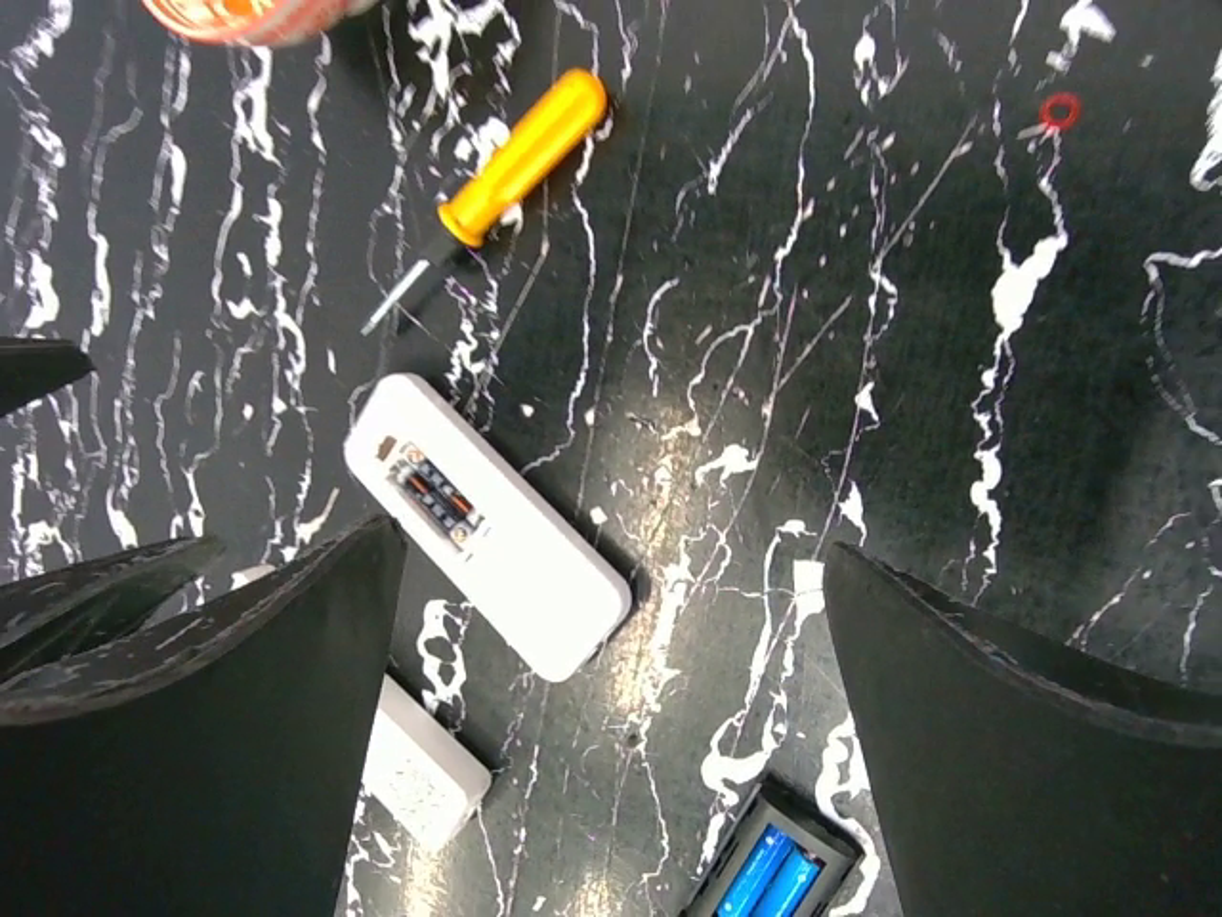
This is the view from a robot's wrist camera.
- longest dimension the white remote located at (493, 535)
(A) 0.131 m
(B) 0.064 m
- (A)
- Could you estimate how far the white remote located at (493, 535) is from the camera?
(A) 0.132 m
(B) 0.273 m
(C) 0.563 m
- (B)
- Say how far the screwdriver located at (569, 109) is from the white remote located at (493, 535).
(A) 0.149 m
(B) 0.328 m
(C) 0.221 m
(D) 0.485 m
- (A)
